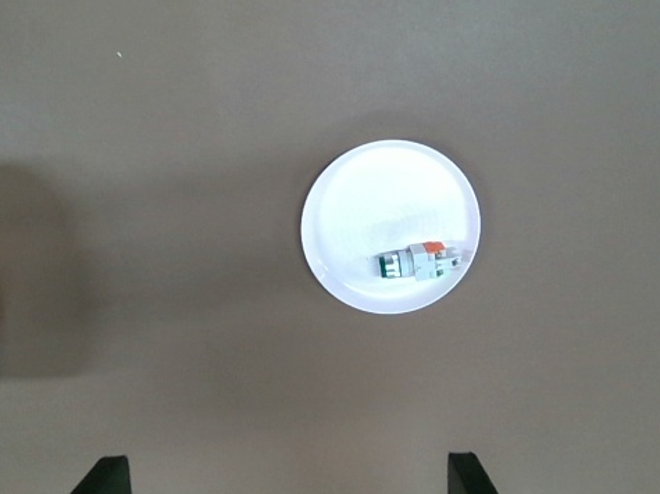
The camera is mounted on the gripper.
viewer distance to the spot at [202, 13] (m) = 0.521
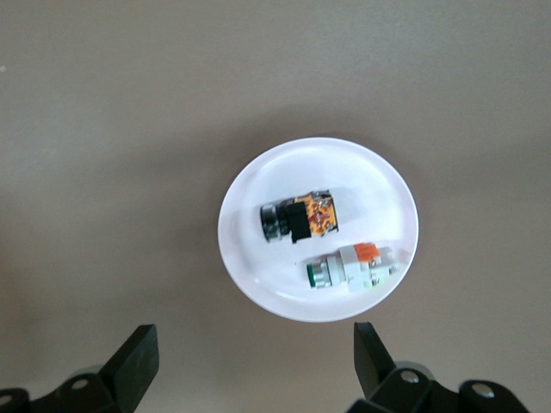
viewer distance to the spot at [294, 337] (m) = 0.368
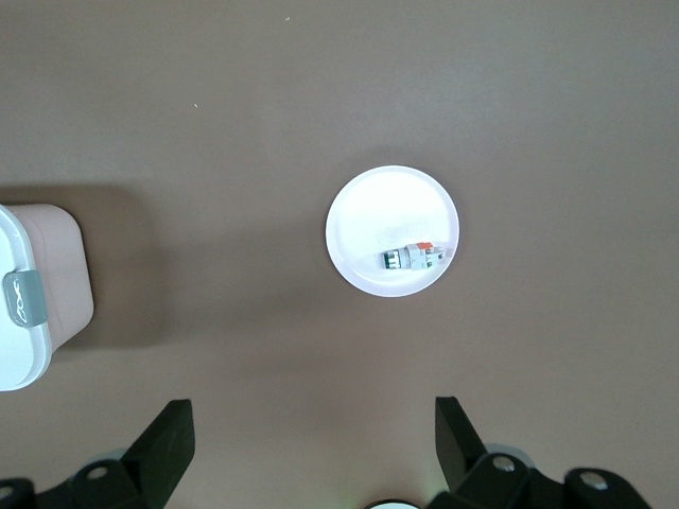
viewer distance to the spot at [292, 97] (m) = 0.551
